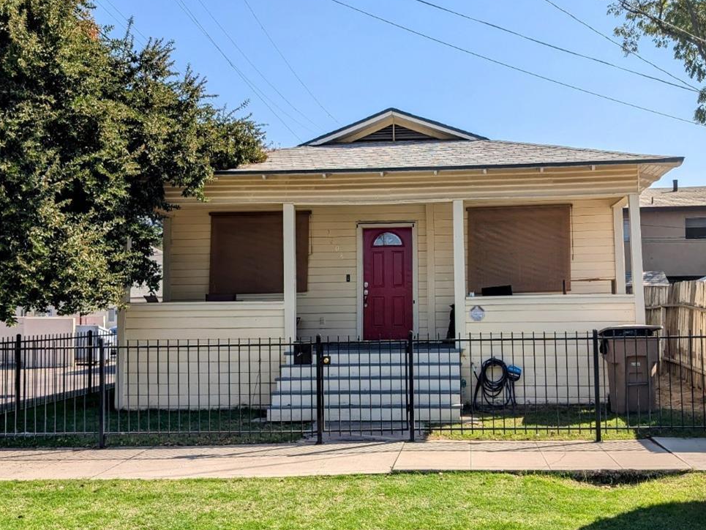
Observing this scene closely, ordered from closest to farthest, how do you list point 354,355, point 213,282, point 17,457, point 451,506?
point 451,506 → point 17,457 → point 354,355 → point 213,282

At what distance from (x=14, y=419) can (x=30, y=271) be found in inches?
95.3

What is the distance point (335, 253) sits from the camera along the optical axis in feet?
41.7

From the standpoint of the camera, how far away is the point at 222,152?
11290mm

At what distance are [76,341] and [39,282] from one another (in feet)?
50.8

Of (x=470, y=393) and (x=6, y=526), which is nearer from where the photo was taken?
(x=6, y=526)

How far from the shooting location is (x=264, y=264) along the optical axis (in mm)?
12356

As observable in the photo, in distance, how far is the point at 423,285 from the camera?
12.4 metres

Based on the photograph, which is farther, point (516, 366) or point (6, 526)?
point (516, 366)

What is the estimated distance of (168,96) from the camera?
1085 centimetres

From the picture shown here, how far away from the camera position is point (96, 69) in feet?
31.3

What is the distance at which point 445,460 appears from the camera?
7060mm

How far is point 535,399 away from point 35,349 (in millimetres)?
7645

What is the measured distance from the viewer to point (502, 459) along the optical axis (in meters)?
7.03

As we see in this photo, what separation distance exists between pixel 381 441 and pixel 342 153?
6205mm

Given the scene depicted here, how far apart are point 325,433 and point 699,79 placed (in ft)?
73.4

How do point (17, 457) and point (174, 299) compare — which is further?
point (174, 299)

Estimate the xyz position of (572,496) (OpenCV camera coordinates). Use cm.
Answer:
(197, 208, 573)

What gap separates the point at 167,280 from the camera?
13.0 metres

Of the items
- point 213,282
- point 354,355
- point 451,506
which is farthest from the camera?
point 213,282

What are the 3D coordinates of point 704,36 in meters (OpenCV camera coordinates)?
(13.23, -8.59, 23.52)

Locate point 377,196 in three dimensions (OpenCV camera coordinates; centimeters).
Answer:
(43, -115, 1091)

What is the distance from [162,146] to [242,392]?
414 centimetres
